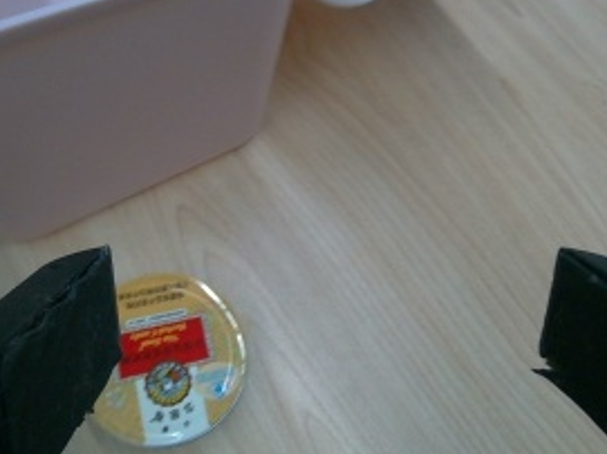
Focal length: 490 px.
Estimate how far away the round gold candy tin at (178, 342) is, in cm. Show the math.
Physical size ≈ 6.8 cm
Endpoints: (159, 446), (191, 277)
Size in pixels = sqrt((191 - 159)^2 + (446 - 277)^2) = 172 px
Depth = focal length * physical size / size in pixels = 490 * 6.8 / 172 = 19.4 cm
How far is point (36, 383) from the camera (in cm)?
6.6
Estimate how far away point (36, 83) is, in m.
0.15
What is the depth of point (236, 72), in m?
0.20
